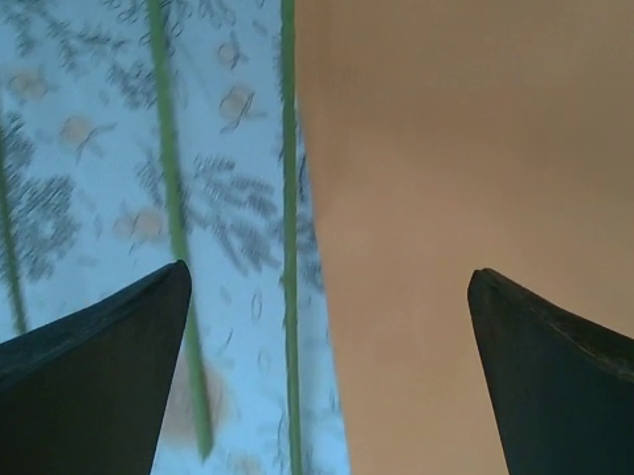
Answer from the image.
> How far must you still advance to be level with the thin green stem seen at (170, 160) (cm)?
6.8 centimeters
> Robot, how far forward along the tool axis is the paper seen at (526, 80) from your fingertips (cm)?
7.4 centimeters
> What lateral correction lines the TCP up with the thin green stem seen at (170, 160) (cm)?
6.4 centimeters left
> In image terms, is the paper seen at (526, 80) left of the end effector? Reply YES or NO.
NO
